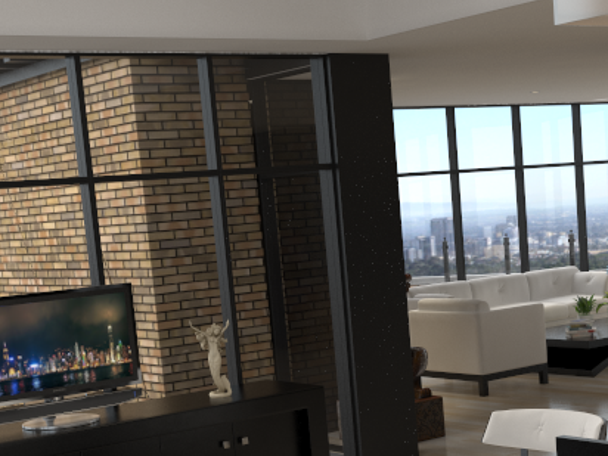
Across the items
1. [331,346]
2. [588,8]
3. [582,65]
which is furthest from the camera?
[582,65]

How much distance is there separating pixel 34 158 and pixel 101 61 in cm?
71

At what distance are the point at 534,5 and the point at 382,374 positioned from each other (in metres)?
2.82

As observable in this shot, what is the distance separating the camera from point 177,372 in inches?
313

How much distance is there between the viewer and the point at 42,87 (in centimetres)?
756

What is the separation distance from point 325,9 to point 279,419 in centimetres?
241

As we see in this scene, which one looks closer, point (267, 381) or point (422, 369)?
point (267, 381)

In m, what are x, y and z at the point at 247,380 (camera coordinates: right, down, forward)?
(-0.36, 0.96, 8.23)

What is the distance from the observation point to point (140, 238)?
25.8 feet

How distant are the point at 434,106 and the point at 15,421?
8.31 meters

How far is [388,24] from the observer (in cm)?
785

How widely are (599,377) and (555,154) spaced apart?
4.12 m

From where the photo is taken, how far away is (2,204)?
7394 millimetres

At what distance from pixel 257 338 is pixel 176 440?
1.31 m

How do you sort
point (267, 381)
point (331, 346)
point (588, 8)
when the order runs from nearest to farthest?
point (588, 8)
point (267, 381)
point (331, 346)

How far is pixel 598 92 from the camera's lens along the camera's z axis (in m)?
14.0

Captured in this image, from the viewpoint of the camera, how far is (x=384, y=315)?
28.7ft

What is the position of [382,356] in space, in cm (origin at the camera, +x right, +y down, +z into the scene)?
(53, 86, 872)

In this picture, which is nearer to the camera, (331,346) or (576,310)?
(331,346)

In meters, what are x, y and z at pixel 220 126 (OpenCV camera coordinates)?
(-0.50, -0.61, 8.20)

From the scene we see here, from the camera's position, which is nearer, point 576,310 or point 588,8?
point 588,8

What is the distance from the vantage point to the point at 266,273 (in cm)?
834

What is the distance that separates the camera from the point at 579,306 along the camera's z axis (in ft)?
41.9
